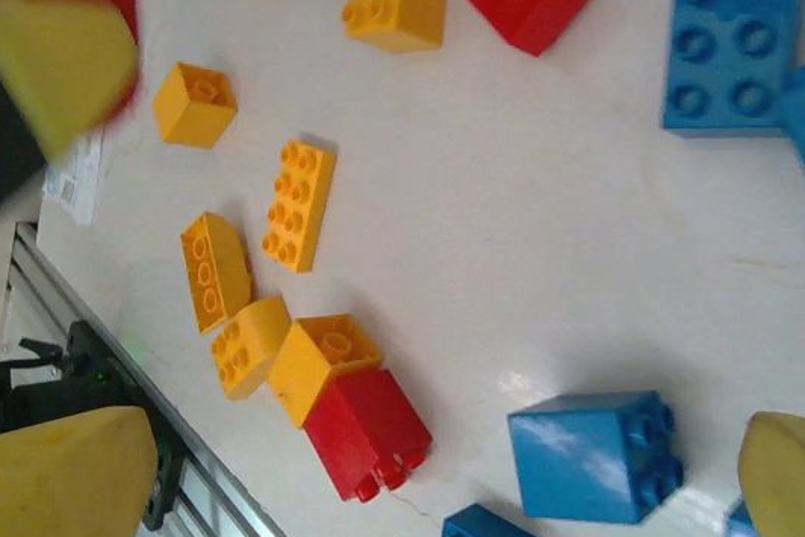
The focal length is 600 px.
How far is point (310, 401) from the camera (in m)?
0.255
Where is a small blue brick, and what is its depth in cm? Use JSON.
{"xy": [595, 460], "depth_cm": 17.0}
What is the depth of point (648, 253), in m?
0.194
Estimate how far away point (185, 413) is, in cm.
38.9
